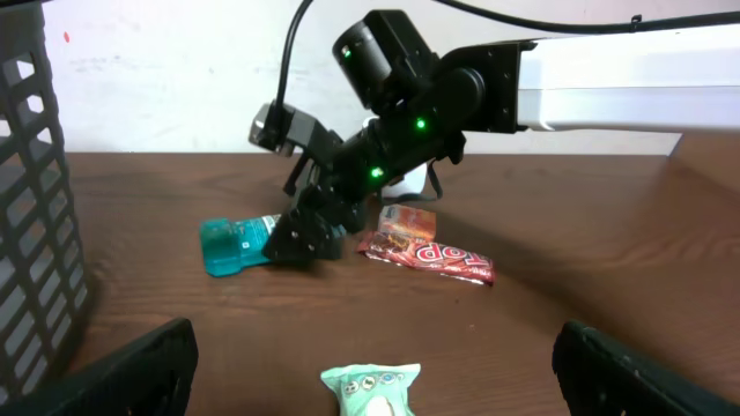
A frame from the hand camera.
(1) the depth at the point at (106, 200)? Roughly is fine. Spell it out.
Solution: nineteen inches
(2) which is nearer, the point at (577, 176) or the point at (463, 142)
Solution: the point at (463, 142)
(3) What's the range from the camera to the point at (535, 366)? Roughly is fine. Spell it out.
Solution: fifteen inches
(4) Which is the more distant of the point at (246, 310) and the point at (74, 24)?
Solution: the point at (74, 24)
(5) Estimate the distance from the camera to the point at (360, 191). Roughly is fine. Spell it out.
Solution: fourteen inches
